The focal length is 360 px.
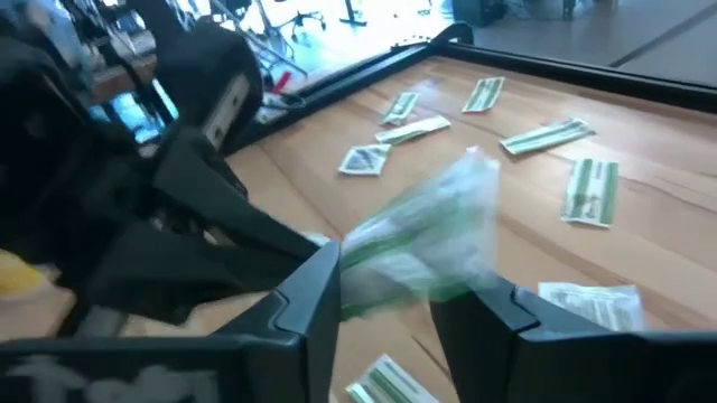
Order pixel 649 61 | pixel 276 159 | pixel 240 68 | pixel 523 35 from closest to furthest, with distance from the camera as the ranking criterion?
pixel 240 68 → pixel 276 159 → pixel 649 61 → pixel 523 35

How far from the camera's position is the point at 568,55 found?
2.368 m

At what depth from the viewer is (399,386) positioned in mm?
223

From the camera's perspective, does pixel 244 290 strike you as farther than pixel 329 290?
Yes

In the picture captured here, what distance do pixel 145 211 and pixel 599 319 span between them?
0.834 ft

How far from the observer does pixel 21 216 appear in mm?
127

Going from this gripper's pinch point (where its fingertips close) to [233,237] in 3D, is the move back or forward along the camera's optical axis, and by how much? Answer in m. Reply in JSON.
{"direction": "forward", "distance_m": 0.033}

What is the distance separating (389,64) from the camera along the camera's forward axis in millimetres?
615

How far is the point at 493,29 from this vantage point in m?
3.111

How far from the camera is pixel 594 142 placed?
354 millimetres

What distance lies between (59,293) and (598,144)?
1.857 ft

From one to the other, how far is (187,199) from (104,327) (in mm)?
58

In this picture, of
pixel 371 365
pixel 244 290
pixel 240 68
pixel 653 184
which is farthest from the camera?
pixel 653 184

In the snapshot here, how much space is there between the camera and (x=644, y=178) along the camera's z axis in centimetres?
30.2

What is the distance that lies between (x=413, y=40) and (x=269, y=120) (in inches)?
12.17

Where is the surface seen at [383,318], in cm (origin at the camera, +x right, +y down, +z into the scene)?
(1.9, 8.6, 26.3)

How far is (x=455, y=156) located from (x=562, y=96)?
0.539 ft

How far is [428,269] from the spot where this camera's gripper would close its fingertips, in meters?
0.026

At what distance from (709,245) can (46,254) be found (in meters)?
0.367

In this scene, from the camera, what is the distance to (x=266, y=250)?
0.137 meters

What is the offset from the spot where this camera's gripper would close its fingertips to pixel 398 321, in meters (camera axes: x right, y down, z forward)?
(0.019, 0.069, 0.149)

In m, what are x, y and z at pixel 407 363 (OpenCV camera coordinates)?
(0.032, 0.105, 0.233)

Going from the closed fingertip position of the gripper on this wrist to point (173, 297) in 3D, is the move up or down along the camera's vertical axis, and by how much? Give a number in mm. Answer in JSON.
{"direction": "down", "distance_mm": 20}

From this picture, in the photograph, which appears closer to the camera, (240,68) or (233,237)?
(233,237)

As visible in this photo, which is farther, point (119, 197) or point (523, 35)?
point (523, 35)

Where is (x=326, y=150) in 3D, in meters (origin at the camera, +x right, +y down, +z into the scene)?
(-0.039, -0.063, 0.476)

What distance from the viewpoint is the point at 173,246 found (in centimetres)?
12.9
